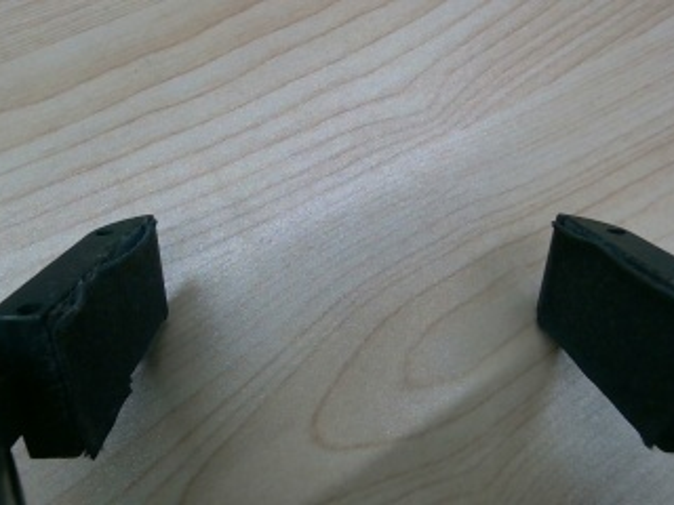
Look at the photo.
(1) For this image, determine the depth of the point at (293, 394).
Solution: 91 millimetres
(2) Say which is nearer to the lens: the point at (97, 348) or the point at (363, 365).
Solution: the point at (97, 348)
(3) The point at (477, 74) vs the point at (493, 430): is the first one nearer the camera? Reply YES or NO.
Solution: NO
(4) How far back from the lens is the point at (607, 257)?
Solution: 75 millimetres
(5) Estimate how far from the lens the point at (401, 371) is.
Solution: 94 millimetres
